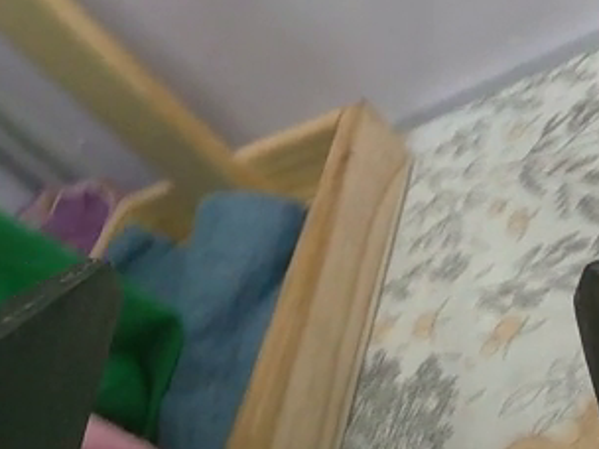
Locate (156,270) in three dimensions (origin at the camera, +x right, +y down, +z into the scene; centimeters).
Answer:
(-8.5, 2.7, 46.9)

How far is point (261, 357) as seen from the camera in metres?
0.35

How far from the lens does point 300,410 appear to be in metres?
0.34

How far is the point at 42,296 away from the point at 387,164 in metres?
0.33

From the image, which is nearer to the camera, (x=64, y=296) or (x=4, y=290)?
(x=64, y=296)

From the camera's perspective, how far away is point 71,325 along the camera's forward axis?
0.431 ft

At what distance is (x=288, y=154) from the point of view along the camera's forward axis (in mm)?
467

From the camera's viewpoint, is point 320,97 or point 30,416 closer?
point 30,416

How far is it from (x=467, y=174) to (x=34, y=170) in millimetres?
366

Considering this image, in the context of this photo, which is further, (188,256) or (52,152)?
(52,152)

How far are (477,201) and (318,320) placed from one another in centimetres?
10.9

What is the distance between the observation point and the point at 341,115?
1.448ft

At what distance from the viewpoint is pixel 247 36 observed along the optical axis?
496mm

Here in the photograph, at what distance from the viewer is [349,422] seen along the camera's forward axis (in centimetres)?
36.2

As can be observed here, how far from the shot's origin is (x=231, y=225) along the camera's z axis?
1.321ft

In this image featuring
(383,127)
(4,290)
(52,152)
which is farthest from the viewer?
(52,152)

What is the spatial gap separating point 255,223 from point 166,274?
0.242ft

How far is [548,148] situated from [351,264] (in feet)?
0.39

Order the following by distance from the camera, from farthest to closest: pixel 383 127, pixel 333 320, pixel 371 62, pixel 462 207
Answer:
1. pixel 371 62
2. pixel 383 127
3. pixel 462 207
4. pixel 333 320

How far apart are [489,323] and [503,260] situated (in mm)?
36

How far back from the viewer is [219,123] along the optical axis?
554 mm

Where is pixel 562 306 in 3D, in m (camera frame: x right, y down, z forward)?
(0.112, 0.035, 0.321)

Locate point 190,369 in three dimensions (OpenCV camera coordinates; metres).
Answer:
(-0.051, 0.067, 0.369)
